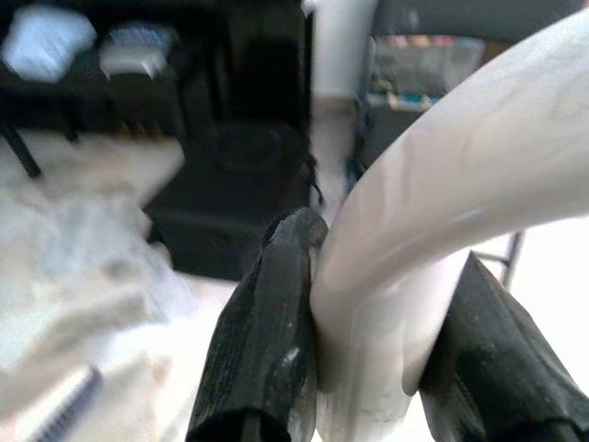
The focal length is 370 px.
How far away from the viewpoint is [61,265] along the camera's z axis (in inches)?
40.38

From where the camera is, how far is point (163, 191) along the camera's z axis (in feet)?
3.00

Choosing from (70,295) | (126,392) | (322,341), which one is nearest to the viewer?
(322,341)

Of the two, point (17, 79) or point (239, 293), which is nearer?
point (239, 293)

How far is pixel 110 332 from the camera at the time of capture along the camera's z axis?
88.4cm

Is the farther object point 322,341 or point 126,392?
point 126,392

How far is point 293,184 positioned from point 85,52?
0.68 metres

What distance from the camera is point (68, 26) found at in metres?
1.00

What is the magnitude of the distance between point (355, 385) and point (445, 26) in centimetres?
94.9

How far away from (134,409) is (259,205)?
20.21 inches

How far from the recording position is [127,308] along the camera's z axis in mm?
932

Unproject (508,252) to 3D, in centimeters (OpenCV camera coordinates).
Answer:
(49.4, 9.4, 86.1)

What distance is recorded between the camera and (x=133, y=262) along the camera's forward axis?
3.401ft

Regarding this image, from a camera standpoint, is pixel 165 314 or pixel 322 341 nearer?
pixel 322 341

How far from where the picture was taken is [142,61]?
93.1 centimetres

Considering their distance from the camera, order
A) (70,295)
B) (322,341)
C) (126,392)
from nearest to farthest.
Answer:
(322,341) < (126,392) < (70,295)

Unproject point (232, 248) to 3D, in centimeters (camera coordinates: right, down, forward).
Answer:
(-15.6, 8.4, 88.2)

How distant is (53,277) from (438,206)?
1173mm

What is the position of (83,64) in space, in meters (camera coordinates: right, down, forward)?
(-0.566, -0.389, 0.967)

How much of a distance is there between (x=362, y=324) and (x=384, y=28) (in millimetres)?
910

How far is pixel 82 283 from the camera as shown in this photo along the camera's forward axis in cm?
98.4

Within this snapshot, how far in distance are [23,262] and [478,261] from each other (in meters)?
1.27

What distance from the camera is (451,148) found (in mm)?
64
